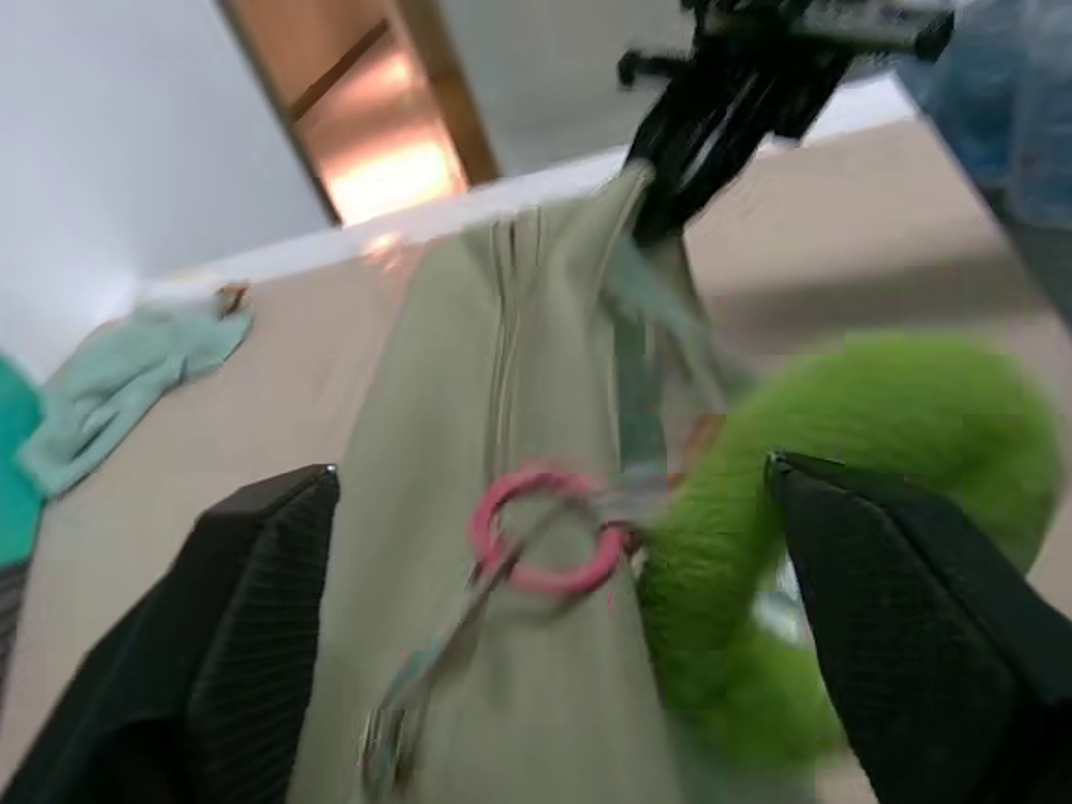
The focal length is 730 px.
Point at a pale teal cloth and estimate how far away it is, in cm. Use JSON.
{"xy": [159, 350], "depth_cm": 59.0}
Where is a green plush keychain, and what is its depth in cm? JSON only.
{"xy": [939, 411], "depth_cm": 9.8}
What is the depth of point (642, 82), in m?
0.283
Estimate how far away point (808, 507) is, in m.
0.090
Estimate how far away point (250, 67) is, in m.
1.101
